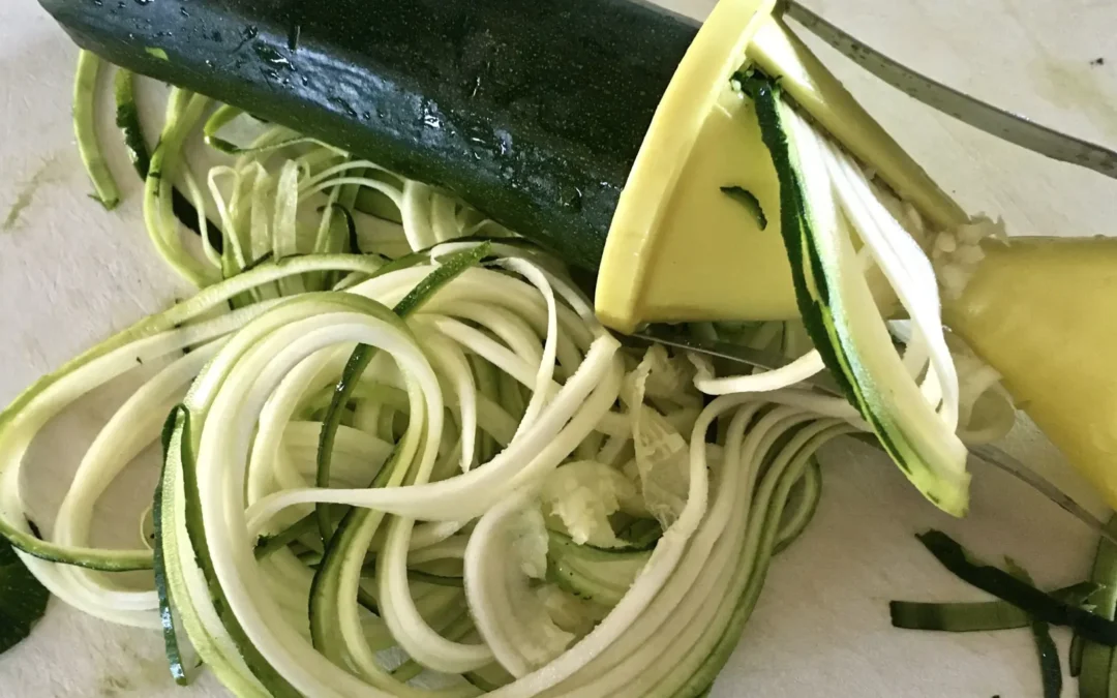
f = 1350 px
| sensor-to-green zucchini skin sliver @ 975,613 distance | 274 mm |
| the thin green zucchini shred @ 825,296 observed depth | 214 mm |
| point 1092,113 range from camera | 317 mm |
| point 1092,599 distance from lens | 271 mm |
